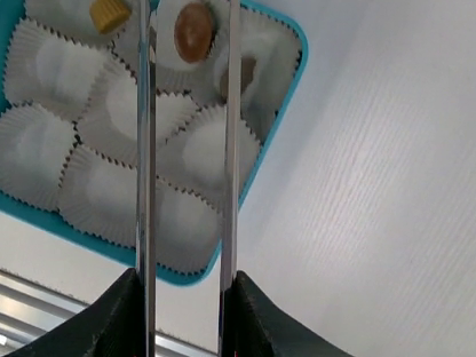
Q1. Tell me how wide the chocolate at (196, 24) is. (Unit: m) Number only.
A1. 0.026

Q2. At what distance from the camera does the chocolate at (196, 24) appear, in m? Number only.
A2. 0.286

